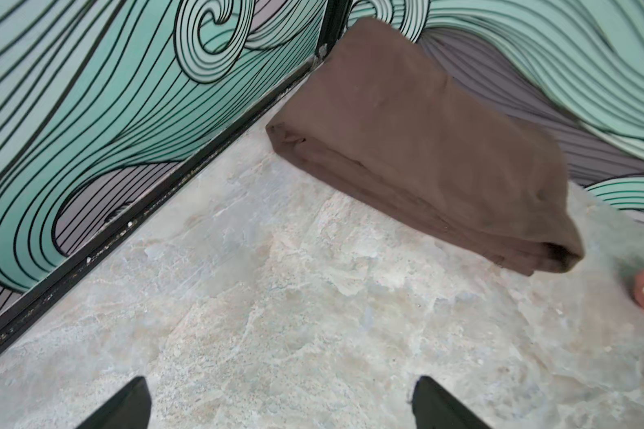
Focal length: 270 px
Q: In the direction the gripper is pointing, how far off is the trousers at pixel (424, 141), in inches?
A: Around 10.9 in to go.
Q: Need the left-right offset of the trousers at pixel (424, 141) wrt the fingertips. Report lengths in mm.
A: About 177 mm to the right.
